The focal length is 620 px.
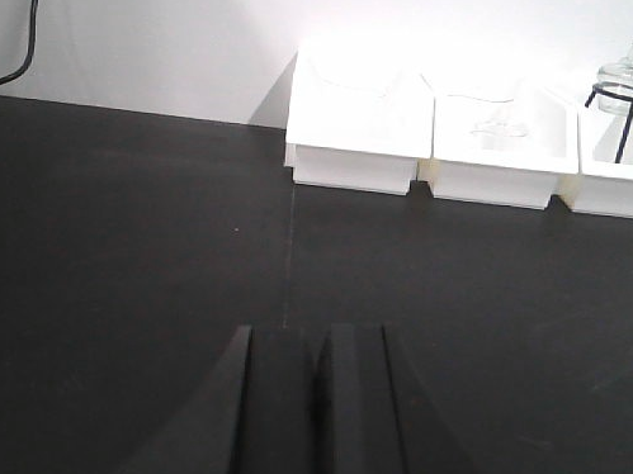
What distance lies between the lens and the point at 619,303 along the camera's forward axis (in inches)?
20.87

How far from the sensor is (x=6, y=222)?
1.744 feet

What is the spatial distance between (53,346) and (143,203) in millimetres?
226

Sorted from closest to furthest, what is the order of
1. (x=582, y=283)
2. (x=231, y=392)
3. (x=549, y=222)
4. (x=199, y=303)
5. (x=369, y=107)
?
(x=231, y=392) < (x=199, y=303) < (x=582, y=283) < (x=549, y=222) < (x=369, y=107)

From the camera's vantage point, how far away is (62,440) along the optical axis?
0.33 m

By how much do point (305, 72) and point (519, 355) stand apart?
411 mm

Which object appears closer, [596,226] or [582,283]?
[582,283]

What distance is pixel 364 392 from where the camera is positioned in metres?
0.09

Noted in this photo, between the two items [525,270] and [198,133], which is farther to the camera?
[198,133]

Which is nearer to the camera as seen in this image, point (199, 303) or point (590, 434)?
point (590, 434)

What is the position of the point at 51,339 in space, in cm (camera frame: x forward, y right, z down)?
(40.1, -16.7, 6.4)

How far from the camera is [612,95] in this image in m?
0.70

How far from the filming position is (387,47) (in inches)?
32.58

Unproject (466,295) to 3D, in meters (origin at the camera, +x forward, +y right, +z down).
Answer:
(0.511, 0.121, 0.048)

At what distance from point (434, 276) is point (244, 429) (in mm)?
461

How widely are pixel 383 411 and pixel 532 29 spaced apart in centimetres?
83.4

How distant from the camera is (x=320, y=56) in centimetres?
82.4

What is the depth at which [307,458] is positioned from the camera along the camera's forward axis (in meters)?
0.08

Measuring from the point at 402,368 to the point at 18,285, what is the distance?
16.32 inches

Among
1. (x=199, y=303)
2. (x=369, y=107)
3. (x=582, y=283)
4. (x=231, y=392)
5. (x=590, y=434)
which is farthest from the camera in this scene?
(x=369, y=107)

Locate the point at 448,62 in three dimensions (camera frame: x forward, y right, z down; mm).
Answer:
(840, 177, -235)

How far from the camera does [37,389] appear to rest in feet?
1.18

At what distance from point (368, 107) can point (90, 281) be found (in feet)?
1.59
